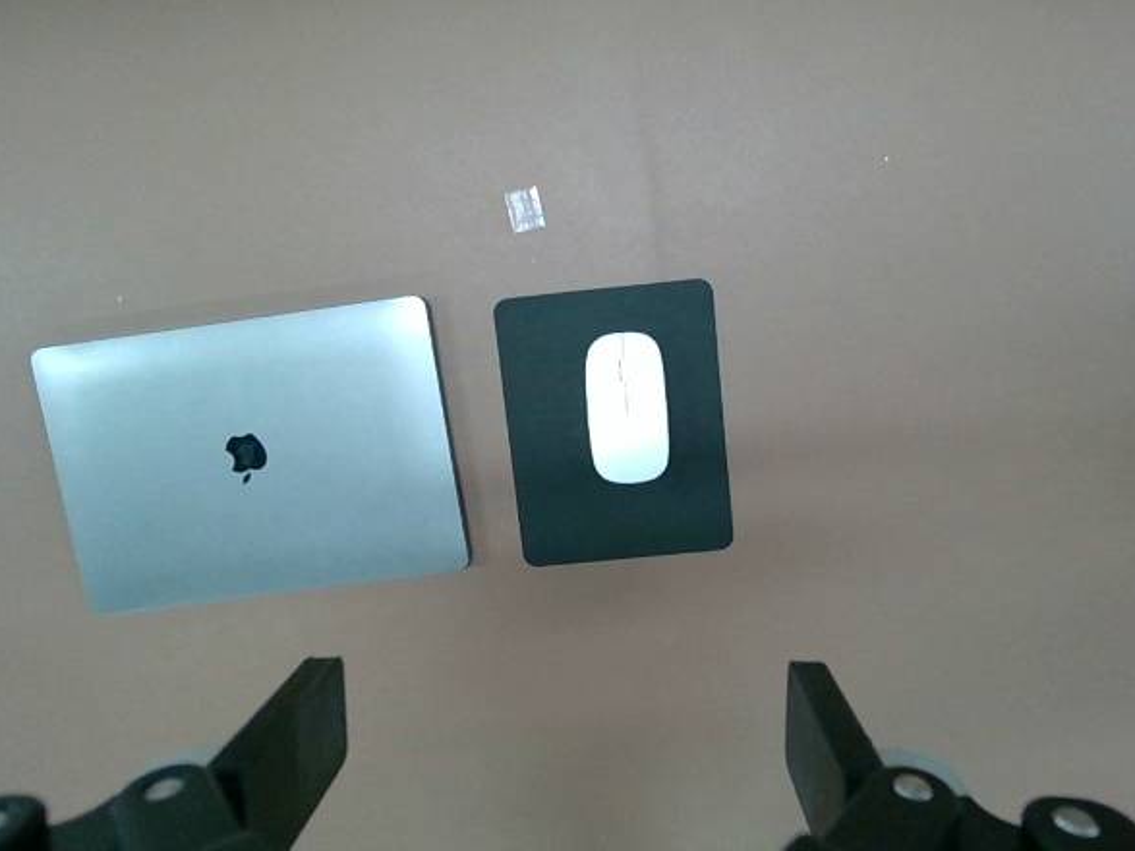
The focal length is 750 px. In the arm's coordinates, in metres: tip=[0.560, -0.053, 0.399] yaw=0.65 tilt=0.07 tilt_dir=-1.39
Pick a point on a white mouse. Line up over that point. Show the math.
White mouse: pixel (623, 372)
Going straight down, the gripper lands at: (618, 397)
Error right in the picture: about 0.005 m
Error up in the picture: about 0.019 m
Picture right, in the arm's axes = (cos(yaw), sin(yaw)) = (cos(0.65), sin(0.65)) = (0.796, 0.605)
Picture up, in the arm's axes = (-sin(yaw), cos(yaw)) = (-0.605, 0.796)
Move = error right * picture right + error up * picture up = 0.005 * (0.796, 0.605) + 0.019 * (-0.605, 0.796) = (-0.008, 0.018) m
Target = tip + move = (0.560, -0.053) + (-0.008, 0.018) = (0.552, -0.035) m
Distance to move = sqrt((-0.008)^2 + 0.018^2) = 0.01970 m
Lined up before moving (within 0.02 m)? 0.01970 < 0.02, so yes
